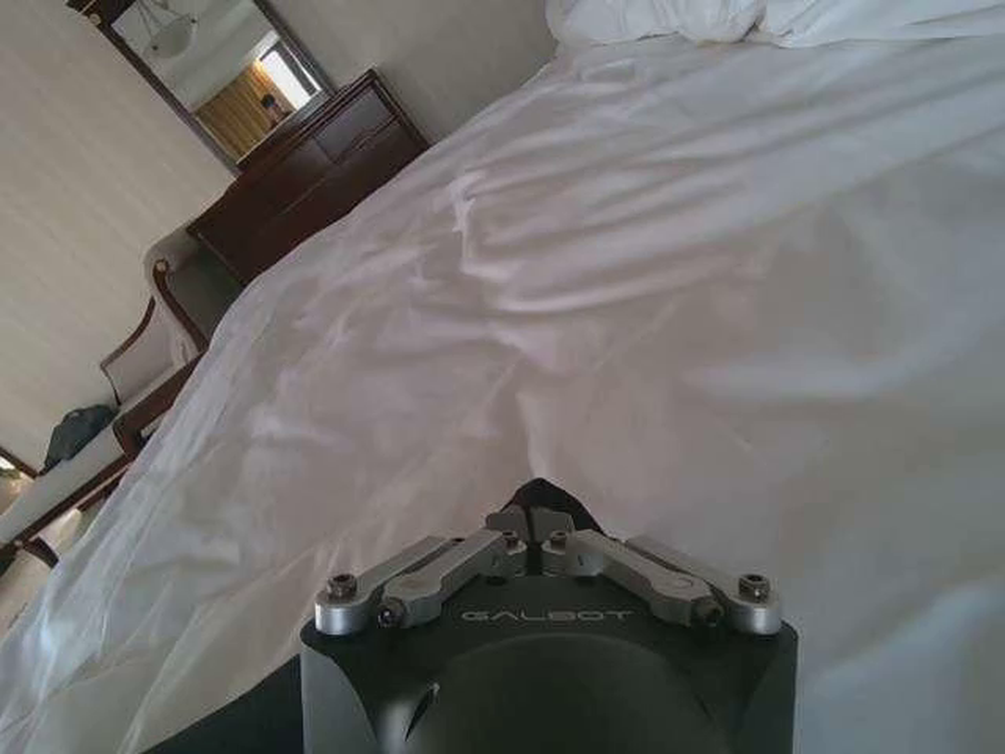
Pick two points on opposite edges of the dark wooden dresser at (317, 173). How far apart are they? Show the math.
Physical size ≈ 113.1 cm
Edge pixels: (217, 254), (399, 107)
Apparent size = √((399 − 217)² + (254 − 107)²) = 234 px
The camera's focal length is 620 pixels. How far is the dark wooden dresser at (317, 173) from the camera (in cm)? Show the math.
Distance from the camera = focal length × physical size ÷ apparent size = 620 × 113.1 ÷ 234 = 299.7 cm
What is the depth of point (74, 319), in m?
3.50
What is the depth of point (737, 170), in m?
0.40
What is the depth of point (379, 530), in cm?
38.2
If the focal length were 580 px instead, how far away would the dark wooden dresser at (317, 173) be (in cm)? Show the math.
Distance from the camera = focal length × physical size ÷ apparent size = 580 × 113.1 ÷ 234 = 280.3 cm
